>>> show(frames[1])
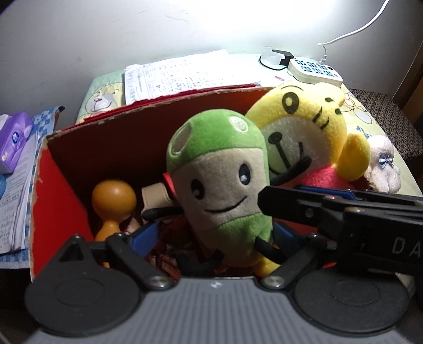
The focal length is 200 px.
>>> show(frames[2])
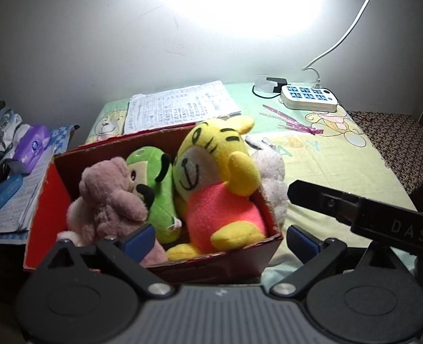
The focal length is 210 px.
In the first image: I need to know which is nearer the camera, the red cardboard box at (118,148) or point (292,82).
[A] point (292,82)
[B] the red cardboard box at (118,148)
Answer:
[A]
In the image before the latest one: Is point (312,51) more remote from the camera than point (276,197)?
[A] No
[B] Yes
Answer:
[B]
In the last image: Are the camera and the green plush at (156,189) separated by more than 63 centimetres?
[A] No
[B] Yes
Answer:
[A]
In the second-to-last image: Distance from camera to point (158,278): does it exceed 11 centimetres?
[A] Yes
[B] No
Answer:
[B]
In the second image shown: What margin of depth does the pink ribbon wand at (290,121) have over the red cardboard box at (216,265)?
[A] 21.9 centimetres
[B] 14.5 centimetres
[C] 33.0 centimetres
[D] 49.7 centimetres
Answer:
[C]
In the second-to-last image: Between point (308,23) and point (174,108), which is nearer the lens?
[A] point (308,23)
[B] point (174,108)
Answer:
[B]
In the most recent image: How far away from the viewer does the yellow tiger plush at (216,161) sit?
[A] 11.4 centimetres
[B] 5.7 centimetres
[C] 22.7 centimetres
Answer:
[C]
